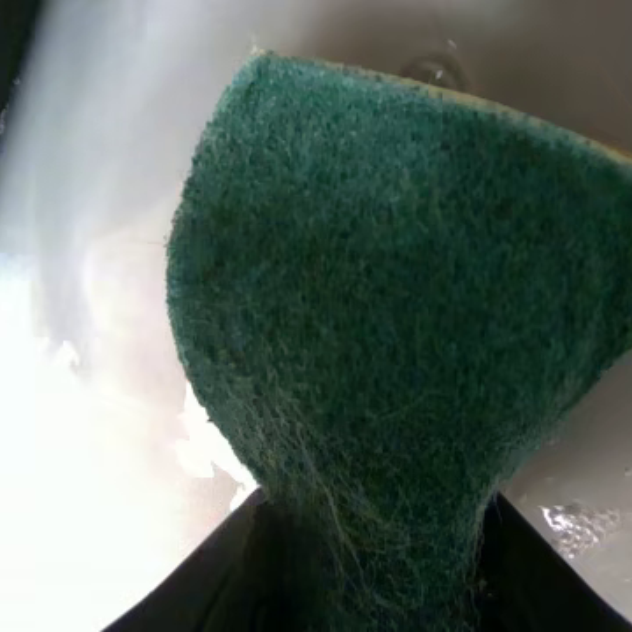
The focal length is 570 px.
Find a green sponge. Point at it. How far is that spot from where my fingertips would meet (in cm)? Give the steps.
Where the fingertips would meet: at (372, 518), depth ~ 9.5 cm
Green sponge: at (432, 255), depth ~ 6.1 cm
Forward = object depth - fingertip depth = 6.1 - 9.5 = -3.4 cm
Right of the fingertips ~ 0.7 cm
Down from the fingertips ~ -4.0 cm
Total distance = sqrt(forward**2 + right**2 + down**2) = sqrt((-3.4)**2 + 0.7**2 + (-4.0)**2) = 5.3 cm
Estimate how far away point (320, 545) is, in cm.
6.9
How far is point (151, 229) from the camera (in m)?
0.09
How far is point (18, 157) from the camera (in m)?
0.09
